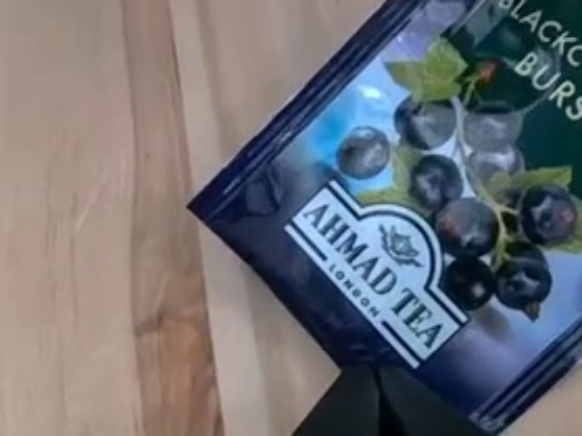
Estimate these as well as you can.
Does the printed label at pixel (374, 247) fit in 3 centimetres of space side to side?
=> yes
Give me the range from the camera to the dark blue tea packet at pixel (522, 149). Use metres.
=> 0.113 metres
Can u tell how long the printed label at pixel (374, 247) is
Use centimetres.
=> 3.4 centimetres
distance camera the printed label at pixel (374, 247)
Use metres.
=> 0.115 metres
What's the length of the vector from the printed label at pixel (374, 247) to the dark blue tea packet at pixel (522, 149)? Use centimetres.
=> 2.9 centimetres
